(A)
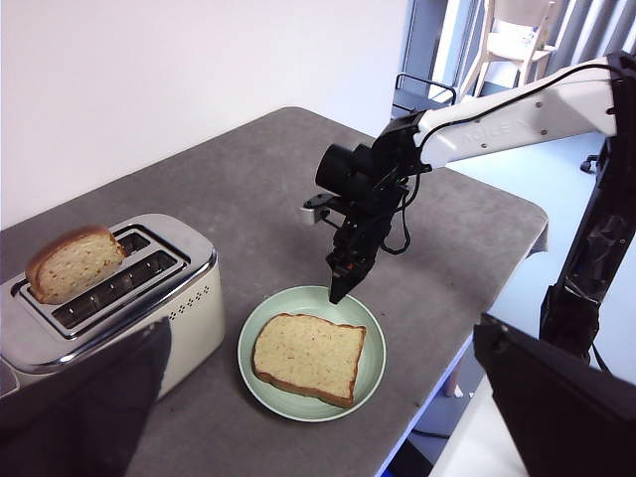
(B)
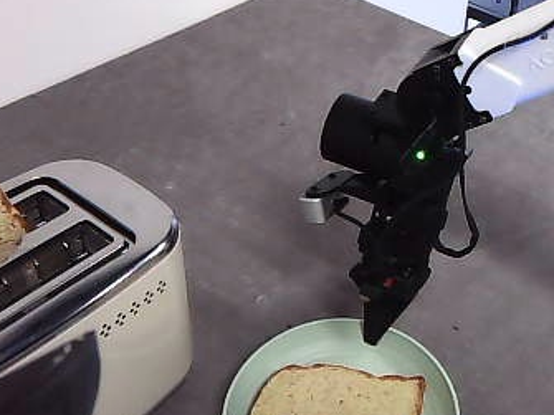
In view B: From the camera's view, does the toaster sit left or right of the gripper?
left
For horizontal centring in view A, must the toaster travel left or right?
right
